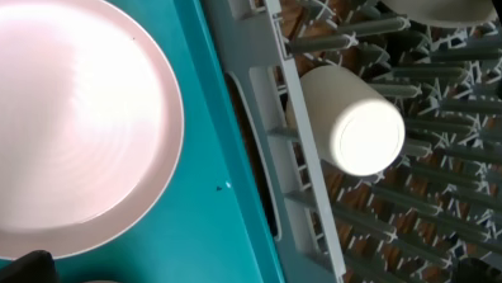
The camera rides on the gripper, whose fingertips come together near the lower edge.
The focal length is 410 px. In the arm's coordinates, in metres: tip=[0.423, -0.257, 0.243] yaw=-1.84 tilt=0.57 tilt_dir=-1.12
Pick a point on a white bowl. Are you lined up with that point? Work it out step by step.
White bowl: pixel (28, 116)
Spot straight below the gripper: (116, 144)
Offset right in the picture ≈ -0.059 m
Offset up in the picture ≈ 0.022 m
Picture right, in the arm's axes = (cos(yaw), sin(yaw)) = (cos(-1.84), sin(-1.84)) = (-0.266, -0.964)
Picture up, in the arm's axes = (-sin(yaw), cos(yaw)) = (0.964, -0.266)
Move = offset right × picture right + offset up × picture up = -0.059 × (-0.266, -0.964) + 0.022 × (0.964, -0.266) = (0.037, 0.051) m
Goal = tip + move = (0.423, -0.257) + (0.037, 0.051) = (0.460, -0.206) m
Distance to move = √(0.037² + 0.051²) = 0.063 m
Lined up (within 0.02 m)? 0.063 ≥ 0.02, so no
